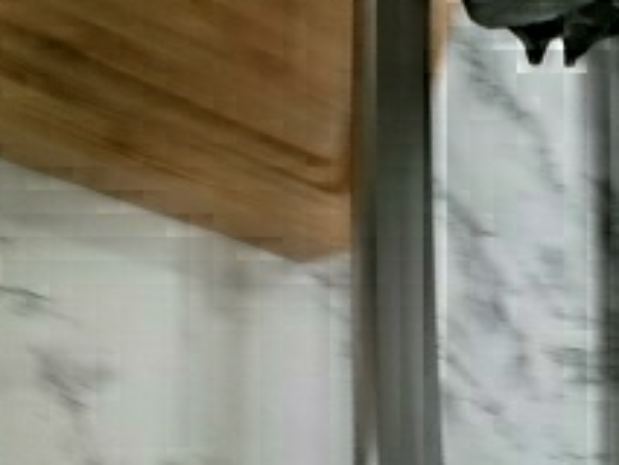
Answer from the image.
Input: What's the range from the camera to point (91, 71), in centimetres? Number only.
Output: 21.7
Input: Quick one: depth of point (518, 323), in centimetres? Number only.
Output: 30.7
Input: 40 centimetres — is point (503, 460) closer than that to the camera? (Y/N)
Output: Y
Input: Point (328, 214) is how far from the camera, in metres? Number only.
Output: 0.247
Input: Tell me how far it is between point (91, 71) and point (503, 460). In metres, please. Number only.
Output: 0.177
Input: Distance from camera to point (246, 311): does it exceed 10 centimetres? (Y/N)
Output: Y
